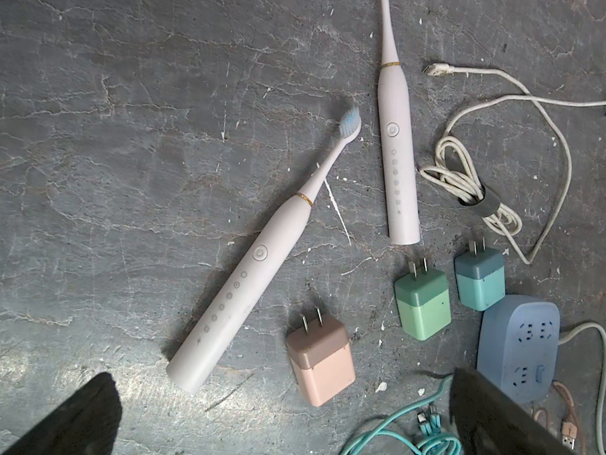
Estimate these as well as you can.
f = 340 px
Which way should the green adapter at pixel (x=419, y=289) be pushed to move it toward the nearest side edge of the photo, right or left?
(A) left
(B) right
B

If you faced the camera, which of your ears, left or right, would be nearer to the green adapter?
(A) left
(B) right
A

